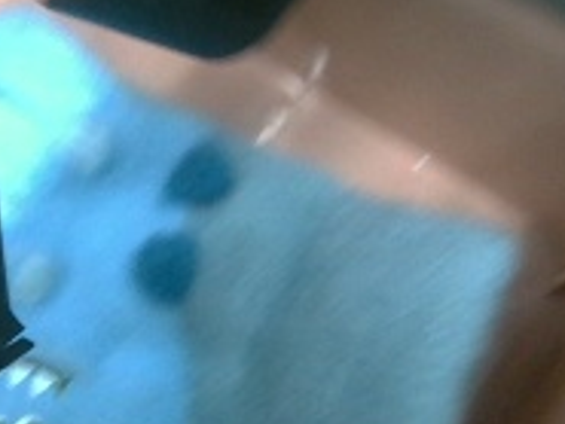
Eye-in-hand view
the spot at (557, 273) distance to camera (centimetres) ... 18
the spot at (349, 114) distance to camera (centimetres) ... 20
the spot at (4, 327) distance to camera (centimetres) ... 9
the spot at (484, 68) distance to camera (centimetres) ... 15
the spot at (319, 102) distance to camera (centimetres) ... 21
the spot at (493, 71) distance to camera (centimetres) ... 15
